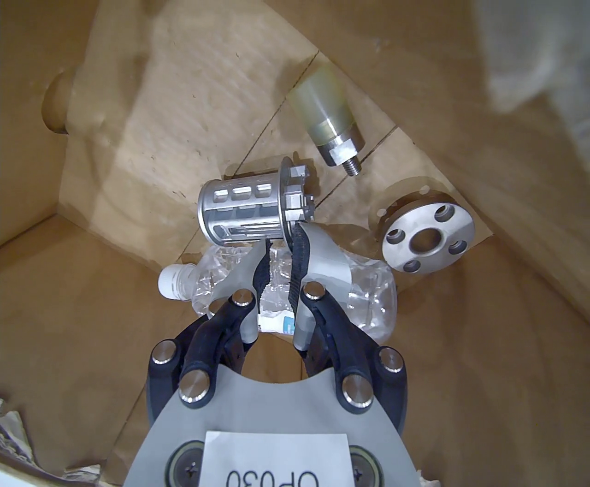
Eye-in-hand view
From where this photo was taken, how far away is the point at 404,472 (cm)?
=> 7.3 centimetres.
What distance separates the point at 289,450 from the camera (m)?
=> 0.074 metres.
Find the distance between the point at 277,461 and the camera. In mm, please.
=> 72 millimetres.
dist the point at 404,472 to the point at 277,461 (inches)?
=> 1.9 inches.
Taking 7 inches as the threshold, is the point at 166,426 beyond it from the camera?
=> No.
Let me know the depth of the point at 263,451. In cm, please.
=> 7.4 centimetres.
